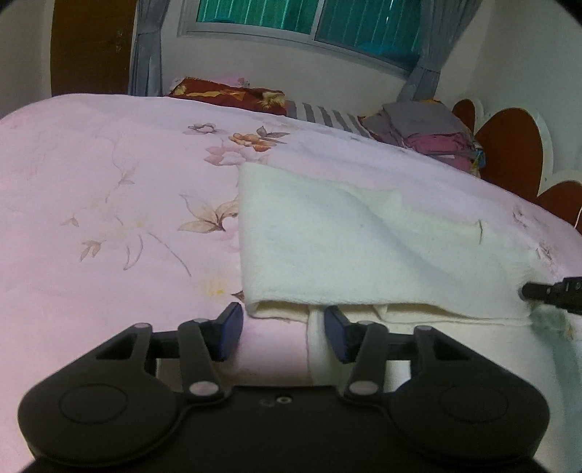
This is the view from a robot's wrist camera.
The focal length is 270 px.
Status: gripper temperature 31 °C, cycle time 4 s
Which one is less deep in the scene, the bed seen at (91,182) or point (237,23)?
The bed seen at (91,182)
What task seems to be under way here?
Folding a pale cloth or garment
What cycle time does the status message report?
4 s
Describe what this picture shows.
A black gripper is in front of a bed with a pink floral sheet, where a pale piece of cloth is being held and partly folded, with a window and curtains behind.
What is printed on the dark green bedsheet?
The sheet is pink, with a floral print.
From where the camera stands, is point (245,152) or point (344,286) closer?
Point (344,286)
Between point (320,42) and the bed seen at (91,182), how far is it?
1725 mm
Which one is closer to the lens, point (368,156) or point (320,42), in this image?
Point (368,156)
